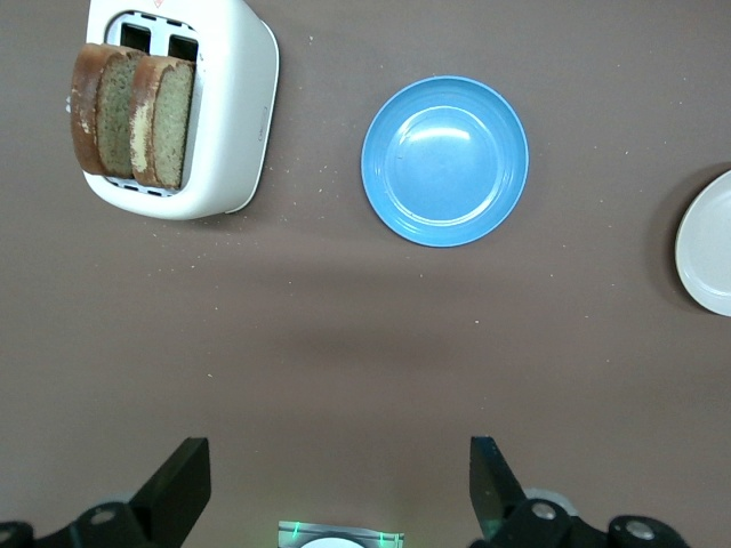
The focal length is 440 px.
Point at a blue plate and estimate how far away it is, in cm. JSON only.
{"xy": [446, 160], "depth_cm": 54.2}
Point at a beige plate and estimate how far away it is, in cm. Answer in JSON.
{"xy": [709, 244], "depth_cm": 55.4}
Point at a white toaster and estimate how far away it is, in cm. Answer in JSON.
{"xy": [233, 109], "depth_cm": 40.6}
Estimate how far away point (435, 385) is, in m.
0.620
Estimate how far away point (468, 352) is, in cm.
60.7
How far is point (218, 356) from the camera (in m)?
0.618
